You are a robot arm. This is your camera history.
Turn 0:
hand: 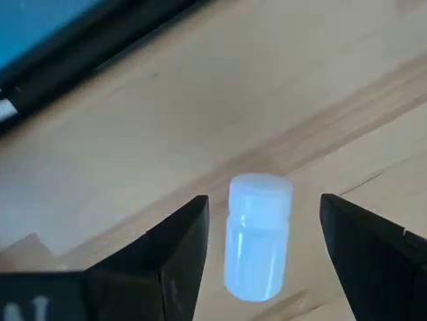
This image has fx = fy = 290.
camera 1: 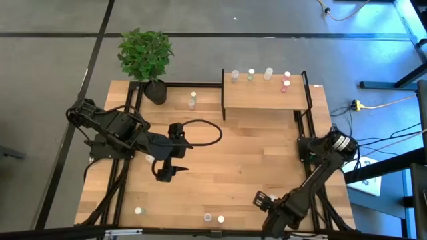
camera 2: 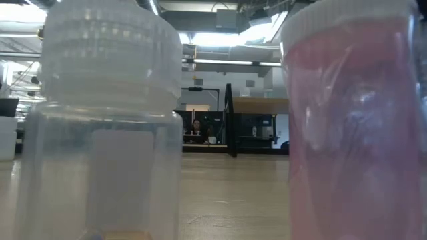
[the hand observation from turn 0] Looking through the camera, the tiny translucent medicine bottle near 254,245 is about 14 centimeters away.
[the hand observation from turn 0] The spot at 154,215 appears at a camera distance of 17 centimeters.
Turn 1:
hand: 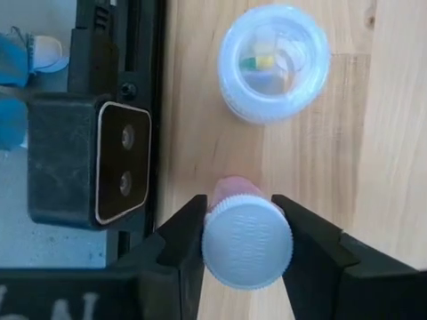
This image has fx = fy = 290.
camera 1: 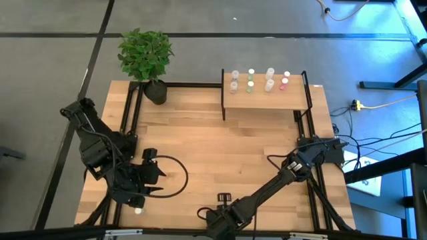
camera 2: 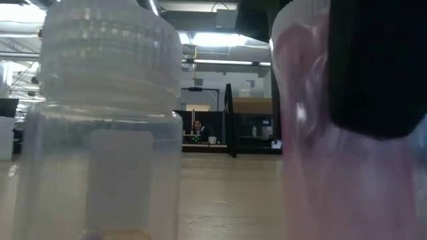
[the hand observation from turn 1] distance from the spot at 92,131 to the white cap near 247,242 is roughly 6 centimeters
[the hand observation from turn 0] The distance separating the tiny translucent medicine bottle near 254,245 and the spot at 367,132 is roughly 9 centimeters.
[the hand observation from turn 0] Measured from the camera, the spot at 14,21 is 15 centimeters away.
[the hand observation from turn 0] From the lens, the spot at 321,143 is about 16 centimeters away.
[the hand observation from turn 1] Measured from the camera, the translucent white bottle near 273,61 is 8 centimeters away.
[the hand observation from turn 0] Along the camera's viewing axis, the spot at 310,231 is 17 centimeters out.
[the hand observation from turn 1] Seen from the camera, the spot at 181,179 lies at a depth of 15 centimeters.
